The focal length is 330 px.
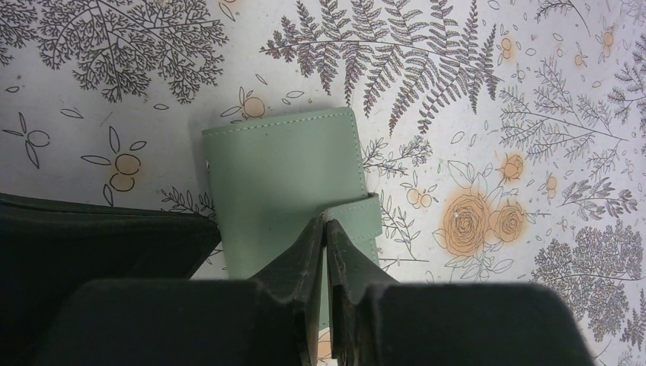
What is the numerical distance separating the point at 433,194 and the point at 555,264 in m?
0.137

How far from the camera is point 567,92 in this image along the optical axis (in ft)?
0.816

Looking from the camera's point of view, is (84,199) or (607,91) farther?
(607,91)

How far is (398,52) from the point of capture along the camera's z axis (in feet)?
0.618

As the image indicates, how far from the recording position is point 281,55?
16.2 cm

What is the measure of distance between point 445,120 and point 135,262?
180 mm

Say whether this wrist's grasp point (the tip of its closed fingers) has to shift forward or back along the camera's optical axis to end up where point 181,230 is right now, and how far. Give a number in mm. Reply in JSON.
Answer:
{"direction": "back", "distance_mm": 23}

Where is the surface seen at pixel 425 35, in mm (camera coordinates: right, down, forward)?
(59, -90, 195)

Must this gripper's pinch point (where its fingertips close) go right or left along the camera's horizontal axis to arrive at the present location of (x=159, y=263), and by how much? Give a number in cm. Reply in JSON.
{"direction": "left", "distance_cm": 6.0}

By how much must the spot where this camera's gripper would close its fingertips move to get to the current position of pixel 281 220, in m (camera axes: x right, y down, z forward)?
(-0.020, -0.003, 0.002)

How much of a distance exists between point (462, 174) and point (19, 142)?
0.224 metres

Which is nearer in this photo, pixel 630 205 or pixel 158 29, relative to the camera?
pixel 158 29

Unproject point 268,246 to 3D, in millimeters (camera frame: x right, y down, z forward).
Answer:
(-27, 27, 152)

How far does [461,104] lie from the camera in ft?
0.685

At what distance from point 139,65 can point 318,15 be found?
88mm

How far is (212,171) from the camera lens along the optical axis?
0.143m

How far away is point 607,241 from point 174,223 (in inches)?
13.40

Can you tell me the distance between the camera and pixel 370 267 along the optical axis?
0.293 ft

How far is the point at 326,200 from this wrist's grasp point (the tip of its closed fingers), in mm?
15

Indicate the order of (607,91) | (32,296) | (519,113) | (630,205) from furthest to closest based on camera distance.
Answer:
(630,205), (607,91), (519,113), (32,296)

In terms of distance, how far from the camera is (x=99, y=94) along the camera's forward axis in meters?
0.134

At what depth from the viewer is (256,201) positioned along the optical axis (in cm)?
14.7

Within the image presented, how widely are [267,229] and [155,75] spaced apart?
0.270ft

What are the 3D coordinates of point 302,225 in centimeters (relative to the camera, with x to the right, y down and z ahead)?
(-1.1, 1.8, 15.6)

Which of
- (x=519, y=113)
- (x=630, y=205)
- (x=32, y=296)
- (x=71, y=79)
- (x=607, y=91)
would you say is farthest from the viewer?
(x=630, y=205)

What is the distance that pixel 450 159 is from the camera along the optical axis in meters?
0.208

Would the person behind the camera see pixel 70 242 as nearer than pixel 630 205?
Yes
